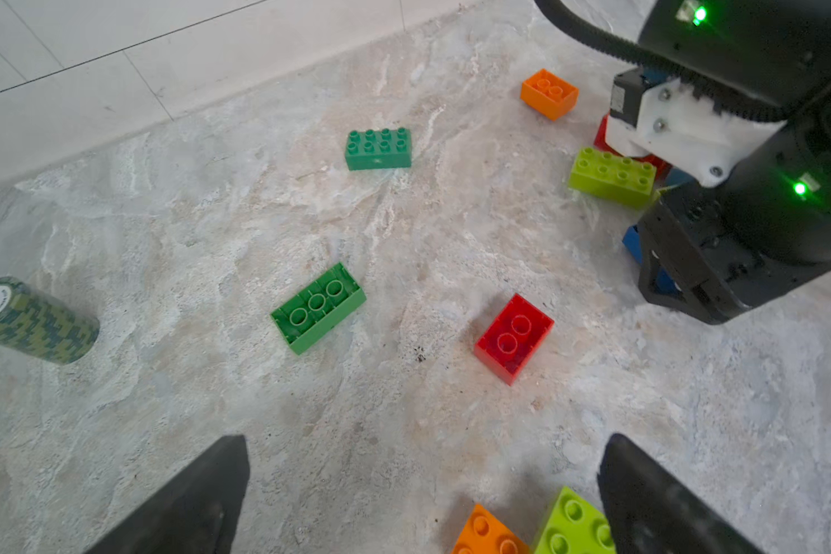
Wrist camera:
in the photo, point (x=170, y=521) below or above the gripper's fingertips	below
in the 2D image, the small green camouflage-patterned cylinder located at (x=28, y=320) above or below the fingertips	above
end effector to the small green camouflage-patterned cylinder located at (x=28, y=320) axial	14 cm
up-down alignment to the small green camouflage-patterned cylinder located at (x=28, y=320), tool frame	down by 8 cm
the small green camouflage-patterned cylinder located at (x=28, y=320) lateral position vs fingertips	left by 27 cm
